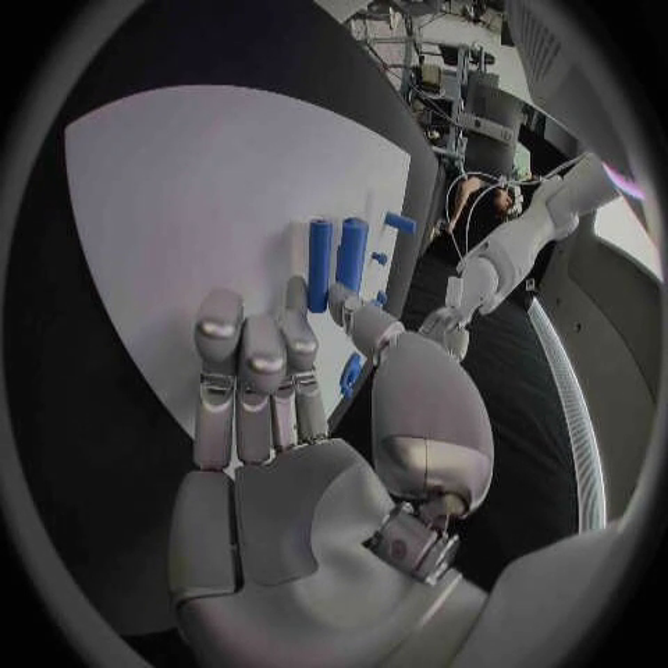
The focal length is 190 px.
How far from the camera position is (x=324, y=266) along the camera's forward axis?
4.93 inches

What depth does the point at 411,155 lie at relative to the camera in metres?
0.259

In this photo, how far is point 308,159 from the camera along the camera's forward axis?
108mm

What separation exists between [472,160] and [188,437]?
4.891 ft

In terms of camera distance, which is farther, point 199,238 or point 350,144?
point 350,144

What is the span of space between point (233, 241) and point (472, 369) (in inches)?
56.85

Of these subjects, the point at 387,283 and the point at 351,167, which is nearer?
the point at 351,167

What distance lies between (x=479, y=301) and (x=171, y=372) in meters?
0.470

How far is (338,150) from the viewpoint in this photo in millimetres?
126

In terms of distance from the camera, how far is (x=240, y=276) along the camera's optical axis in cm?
10.3

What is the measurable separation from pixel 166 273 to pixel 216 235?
30 millimetres

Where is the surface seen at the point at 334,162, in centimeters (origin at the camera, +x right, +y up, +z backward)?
(0.5, 11.1, -12.8)

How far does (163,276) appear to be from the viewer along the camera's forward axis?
0.066 meters

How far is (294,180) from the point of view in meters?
0.107

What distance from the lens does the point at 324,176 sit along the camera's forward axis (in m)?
0.126

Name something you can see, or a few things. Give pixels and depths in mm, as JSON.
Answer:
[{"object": "peg", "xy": [322, 258], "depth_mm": 120}]

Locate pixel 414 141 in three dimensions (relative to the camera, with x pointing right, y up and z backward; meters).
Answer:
(0.153, 0.278, -0.249)

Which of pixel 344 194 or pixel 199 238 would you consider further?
pixel 344 194
